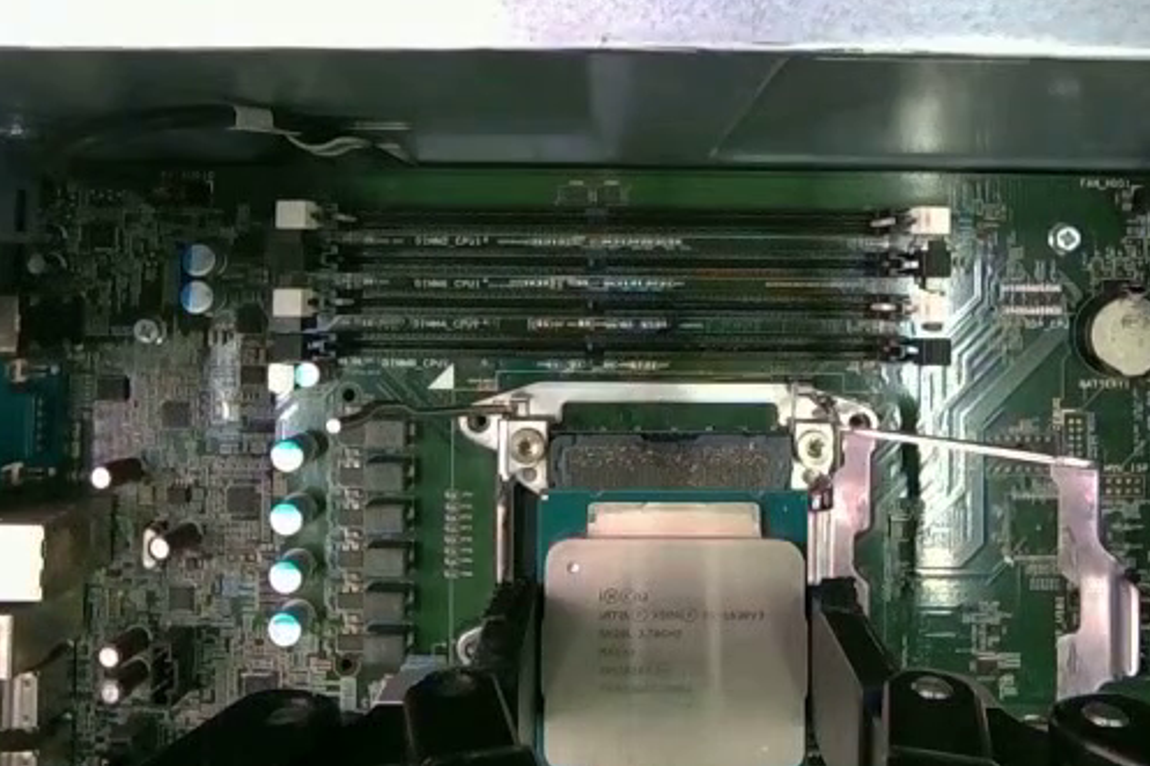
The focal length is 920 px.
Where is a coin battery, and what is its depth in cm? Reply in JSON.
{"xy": [1125, 332], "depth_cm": 22.4}
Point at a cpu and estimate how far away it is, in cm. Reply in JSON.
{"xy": [669, 649], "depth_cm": 14.7}
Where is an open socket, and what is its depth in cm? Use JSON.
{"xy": [669, 457], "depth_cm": 22.4}
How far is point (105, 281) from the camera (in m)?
0.23
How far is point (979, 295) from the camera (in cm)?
23.0
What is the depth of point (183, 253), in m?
0.22
